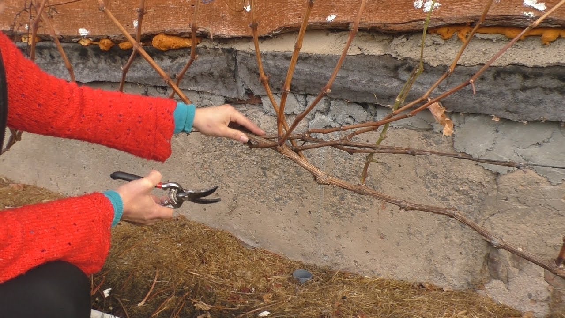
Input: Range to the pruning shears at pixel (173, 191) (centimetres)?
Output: Estimated at 107.2 cm.
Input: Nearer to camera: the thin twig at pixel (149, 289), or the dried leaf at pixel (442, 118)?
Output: The dried leaf is in front.
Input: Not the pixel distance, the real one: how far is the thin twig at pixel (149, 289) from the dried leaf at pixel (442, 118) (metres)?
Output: Around 0.716 m, point to point.
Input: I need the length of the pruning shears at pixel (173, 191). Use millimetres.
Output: About 199 mm.
